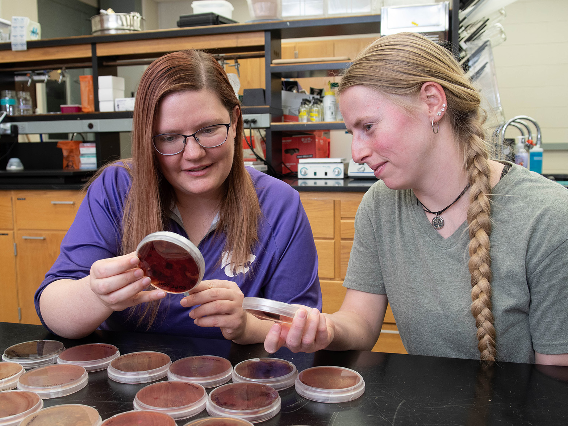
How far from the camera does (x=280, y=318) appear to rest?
2.73ft

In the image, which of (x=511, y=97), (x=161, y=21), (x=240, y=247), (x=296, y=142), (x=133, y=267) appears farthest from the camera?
(x=161, y=21)

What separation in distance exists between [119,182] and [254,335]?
557 millimetres

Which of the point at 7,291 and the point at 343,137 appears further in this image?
the point at 343,137

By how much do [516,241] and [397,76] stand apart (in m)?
0.42

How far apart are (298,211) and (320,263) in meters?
1.57

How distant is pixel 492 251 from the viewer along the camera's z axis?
101 centimetres

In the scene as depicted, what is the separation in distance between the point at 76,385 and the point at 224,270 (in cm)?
49

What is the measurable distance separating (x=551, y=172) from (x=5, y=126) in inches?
207

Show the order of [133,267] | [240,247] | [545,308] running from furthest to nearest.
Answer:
[240,247], [545,308], [133,267]

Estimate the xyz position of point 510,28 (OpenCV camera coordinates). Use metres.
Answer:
(2.43, -1.98, 5.19)

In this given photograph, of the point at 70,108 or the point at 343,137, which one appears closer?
the point at 70,108

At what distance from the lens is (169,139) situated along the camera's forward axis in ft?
3.60

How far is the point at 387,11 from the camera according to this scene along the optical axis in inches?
110

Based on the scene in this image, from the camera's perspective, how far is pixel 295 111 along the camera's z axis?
3.43m

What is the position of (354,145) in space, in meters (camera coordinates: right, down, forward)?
(0.16, -0.15, 1.07)

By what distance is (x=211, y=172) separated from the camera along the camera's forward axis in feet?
3.72

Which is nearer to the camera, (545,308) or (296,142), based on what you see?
(545,308)

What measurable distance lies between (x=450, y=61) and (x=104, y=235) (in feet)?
2.96

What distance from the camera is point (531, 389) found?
2.41ft

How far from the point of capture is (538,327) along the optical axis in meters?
0.99

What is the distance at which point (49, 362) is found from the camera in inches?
33.6

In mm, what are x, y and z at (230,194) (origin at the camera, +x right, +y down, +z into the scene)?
(-140, -49, 1237)
